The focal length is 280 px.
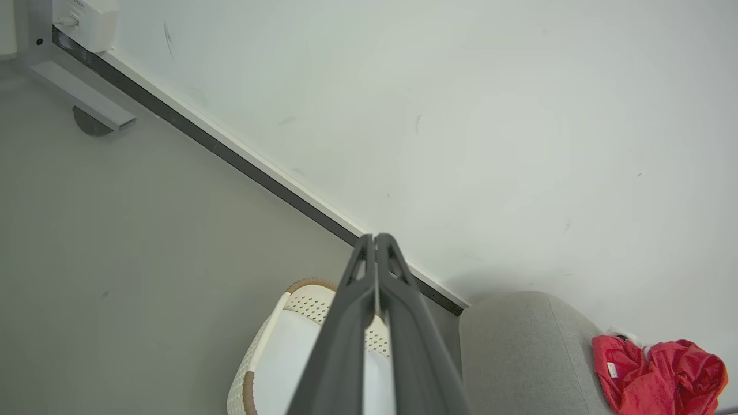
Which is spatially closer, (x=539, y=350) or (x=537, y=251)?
(x=539, y=350)

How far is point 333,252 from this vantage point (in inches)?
29.12

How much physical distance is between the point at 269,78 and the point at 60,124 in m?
0.387

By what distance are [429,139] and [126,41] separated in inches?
25.37

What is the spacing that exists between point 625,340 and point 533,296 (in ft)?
0.600

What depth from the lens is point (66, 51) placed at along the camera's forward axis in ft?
1.793

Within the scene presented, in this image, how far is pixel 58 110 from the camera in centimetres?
48.9

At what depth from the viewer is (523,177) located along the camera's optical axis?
1.962ft

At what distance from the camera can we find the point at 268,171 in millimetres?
673

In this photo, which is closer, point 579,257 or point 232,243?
point 232,243

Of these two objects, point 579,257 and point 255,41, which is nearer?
point 255,41

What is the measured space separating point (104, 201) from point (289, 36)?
17.04 inches

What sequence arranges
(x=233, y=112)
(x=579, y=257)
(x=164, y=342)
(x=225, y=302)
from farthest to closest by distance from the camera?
(x=579, y=257) → (x=233, y=112) → (x=225, y=302) → (x=164, y=342)

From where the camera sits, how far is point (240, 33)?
0.506m

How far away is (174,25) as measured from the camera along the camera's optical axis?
51.0 centimetres

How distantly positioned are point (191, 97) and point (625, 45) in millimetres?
815

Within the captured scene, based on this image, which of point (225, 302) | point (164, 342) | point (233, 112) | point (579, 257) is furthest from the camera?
point (579, 257)

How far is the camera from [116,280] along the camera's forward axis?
416 millimetres

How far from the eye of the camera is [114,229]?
45.2 centimetres

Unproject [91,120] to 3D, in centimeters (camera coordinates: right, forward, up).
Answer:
(-50.1, 48.1, 17.8)

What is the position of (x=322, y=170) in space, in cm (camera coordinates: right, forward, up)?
(-11.1, 66.2, 11.6)

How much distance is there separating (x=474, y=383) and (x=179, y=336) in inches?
22.25

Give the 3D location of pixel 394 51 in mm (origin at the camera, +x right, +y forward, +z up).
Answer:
(43, 491, 296)
